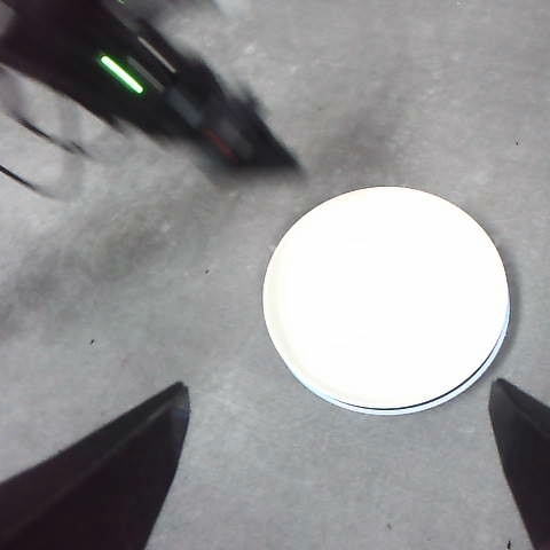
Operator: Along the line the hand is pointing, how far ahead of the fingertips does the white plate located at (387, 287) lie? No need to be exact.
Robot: It's 32 cm.
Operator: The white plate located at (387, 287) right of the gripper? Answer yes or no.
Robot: Yes.
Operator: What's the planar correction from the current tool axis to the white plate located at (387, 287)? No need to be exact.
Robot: Move 4 cm to the right and 11 cm down.
